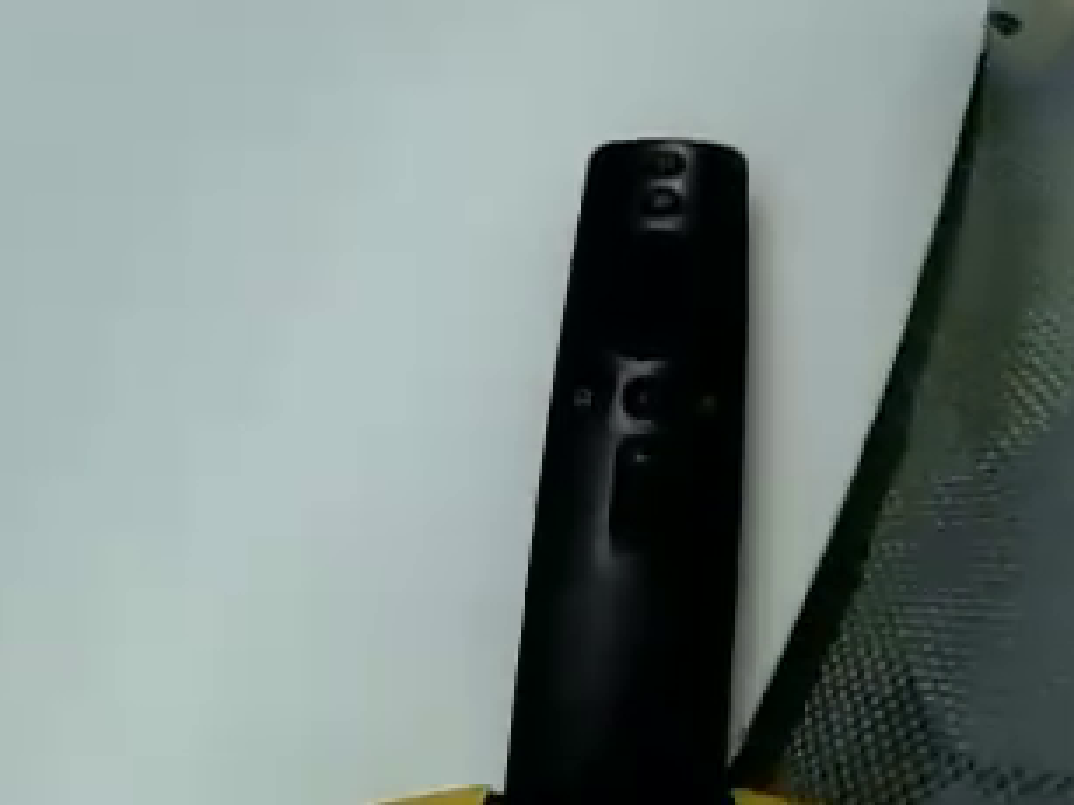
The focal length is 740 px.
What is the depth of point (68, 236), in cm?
16.1
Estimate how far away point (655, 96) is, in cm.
18.8
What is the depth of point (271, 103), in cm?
17.9
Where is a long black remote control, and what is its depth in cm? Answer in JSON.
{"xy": [617, 775], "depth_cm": 10.7}
